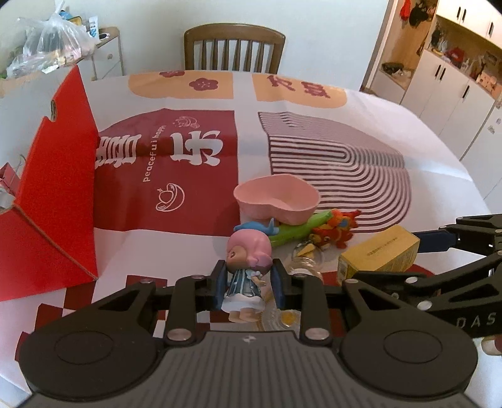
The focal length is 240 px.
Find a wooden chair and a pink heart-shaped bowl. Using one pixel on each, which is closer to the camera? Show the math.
Wooden chair: pixel (235, 32), depth ≈ 80.6 cm
Pink heart-shaped bowl: pixel (276, 201), depth ≈ 20.5 cm
Compare the depths: 20.5 < 80.6
Closer: pink heart-shaped bowl
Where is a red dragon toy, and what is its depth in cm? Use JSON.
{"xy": [334, 227], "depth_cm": 19.8}
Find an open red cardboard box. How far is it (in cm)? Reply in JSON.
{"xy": [53, 201], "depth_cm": 11.2}
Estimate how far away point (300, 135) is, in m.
0.301
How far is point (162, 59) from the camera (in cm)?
88.0
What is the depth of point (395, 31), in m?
1.762
